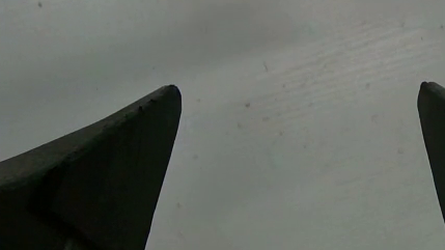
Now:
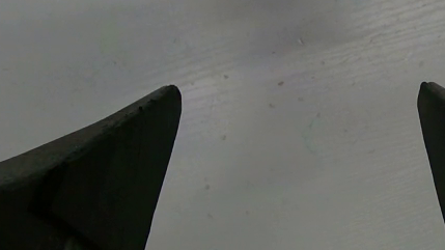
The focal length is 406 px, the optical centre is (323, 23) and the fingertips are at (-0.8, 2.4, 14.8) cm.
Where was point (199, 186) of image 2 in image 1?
[172, 204]
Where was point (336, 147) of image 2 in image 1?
[297, 163]
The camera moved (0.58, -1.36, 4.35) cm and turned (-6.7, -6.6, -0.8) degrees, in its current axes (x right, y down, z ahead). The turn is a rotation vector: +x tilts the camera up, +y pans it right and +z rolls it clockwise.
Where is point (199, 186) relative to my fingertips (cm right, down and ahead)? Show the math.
Same point in image 1: (172, 204)
Lens distortion: small
Corrected for the turn = (172, 204) rotated by (6.7, 6.6, 0.8) degrees = (226, 143)
Parallax in y = 143 − 186 = -43 px
Pixels from centre = 143 − 23 = 120 px
Depth = (focal length × move down − pixels from centre × move ahead) / parallax = (406 × (-1.36) − 120 × 4.35) / (-43) = (-552.16 − 522) / (-43) = -1074.16 / (-43) = 25.0 cm
Right of the camera = (x − centre x) × depth / focal length = (199 − 323) × 25.0 / 406 = -7.6 cm
Down from the camera = (y − centre y) × depth / focal length = (186 − 23) × 25.0 / 406 = 10.0 cm
From the fingertips = (right, down, depth) − fingertips = (-7.6, 10.0, 25.0) − (-0.8, 2.4, 14.8) = (-6.8, 7.6, 10.2) cm
Between the fingers? no
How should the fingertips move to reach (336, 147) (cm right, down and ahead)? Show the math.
Same point in image 1: (297, 163)
Lens distortion: small
Corrected for the turn = (297, 163) rotated by (6.7, 6.6, 0.8) degrees = (342, 112)
Parallax in y = 112 − 147 = -35 px
Pixels from centre = 112 − 23 = 89 px
Depth = (focal length × move down − pixels from centre × move ahead) / parallax = (406 × (-1.36) − 89 × 4.35) / (-35) = (-552.16 − 387.15) / (-35) = -939.31 / (-35) = 26.8 cm
Right of the camera = (x − centre x) × depth / focal length = (336 − 323) × 26.8 / 406 = 0.9 cm
Down from the camera = (y − centre y) × depth / focal length = (147 − 23) × 26.8 / 406 = 8.2 cm
From the fingertips = (right, down, depth) − fingertips = (0.9, 8.2, 26.8) − (-0.8, 2.4, 14.8) = (1.7, 5.8, 12.0) cm
Between the fingers? no
